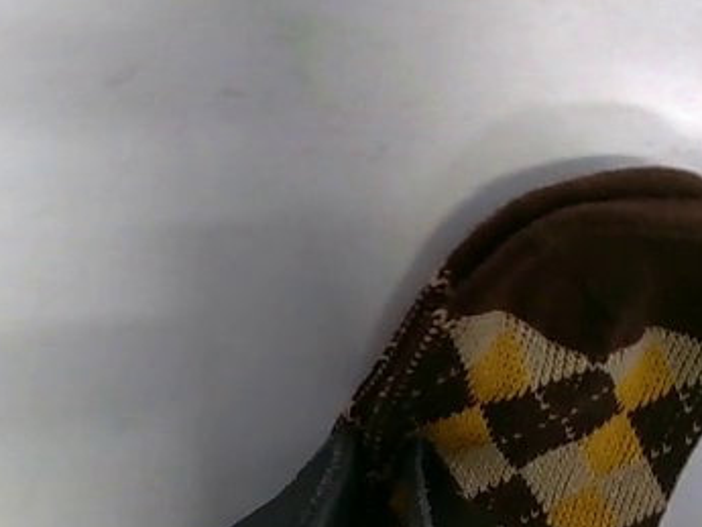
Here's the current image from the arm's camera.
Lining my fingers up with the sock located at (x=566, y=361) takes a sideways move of 3.5 centimeters right.
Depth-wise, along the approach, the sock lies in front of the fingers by 1.5 centimeters.
